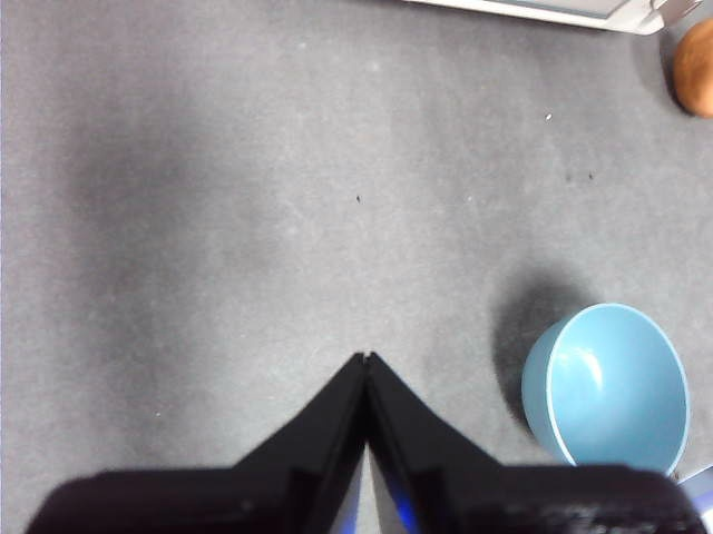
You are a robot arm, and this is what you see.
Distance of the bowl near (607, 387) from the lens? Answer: 37.0 centimeters
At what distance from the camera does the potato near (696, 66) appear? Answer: 45.8 centimeters
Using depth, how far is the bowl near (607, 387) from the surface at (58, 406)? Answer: 35.2 centimeters
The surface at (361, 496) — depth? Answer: 30.5 centimeters
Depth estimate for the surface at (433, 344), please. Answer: 34.3 centimeters
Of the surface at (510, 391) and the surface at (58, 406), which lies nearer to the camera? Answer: the surface at (58, 406)
